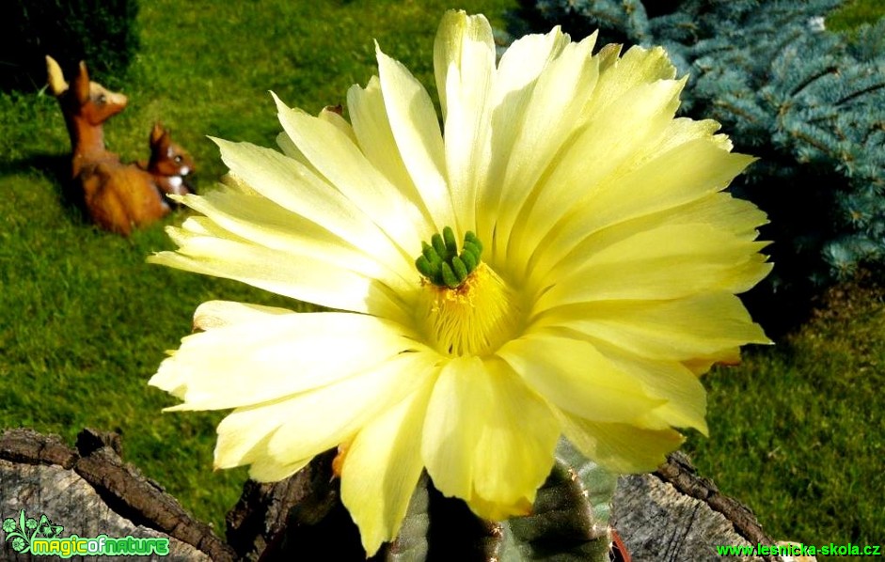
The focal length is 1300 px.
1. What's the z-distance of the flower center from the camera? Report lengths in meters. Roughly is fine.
0.21
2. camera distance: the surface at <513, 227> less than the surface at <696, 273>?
No
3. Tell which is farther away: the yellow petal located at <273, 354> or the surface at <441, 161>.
surface at <441, 161>
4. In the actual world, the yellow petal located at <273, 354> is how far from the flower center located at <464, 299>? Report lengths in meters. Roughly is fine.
0.04
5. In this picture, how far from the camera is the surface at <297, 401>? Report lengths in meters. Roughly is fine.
0.19
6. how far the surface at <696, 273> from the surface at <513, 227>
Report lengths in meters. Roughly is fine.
0.05
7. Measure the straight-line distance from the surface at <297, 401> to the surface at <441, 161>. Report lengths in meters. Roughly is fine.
0.05
